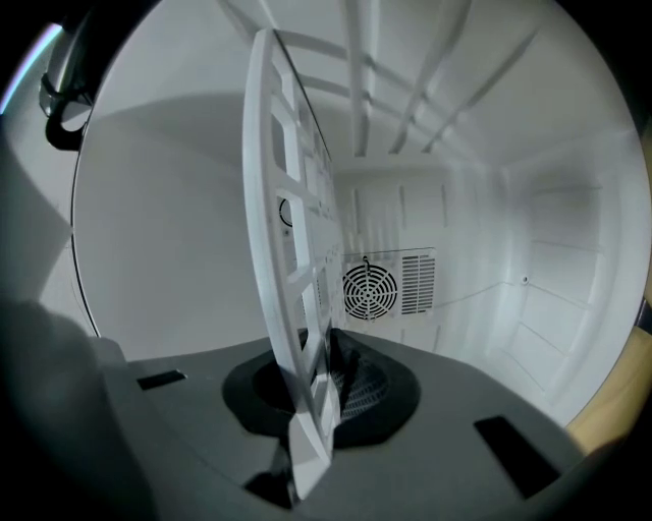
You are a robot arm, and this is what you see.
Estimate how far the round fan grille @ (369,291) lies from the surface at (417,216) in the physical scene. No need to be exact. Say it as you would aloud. Twelve centimetres
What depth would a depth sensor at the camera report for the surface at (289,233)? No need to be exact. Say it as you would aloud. Twenty-one centimetres
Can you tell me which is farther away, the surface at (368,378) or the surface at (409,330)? The surface at (409,330)
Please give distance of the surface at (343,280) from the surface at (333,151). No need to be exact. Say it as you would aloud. Sixteen centimetres
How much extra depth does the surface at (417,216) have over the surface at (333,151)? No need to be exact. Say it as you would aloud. Four centimetres
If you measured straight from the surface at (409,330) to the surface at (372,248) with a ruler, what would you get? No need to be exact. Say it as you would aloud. Fourteen centimetres
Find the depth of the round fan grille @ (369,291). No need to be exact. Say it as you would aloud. Twenty centimetres
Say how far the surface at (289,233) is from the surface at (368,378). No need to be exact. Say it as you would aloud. Nineteen centimetres
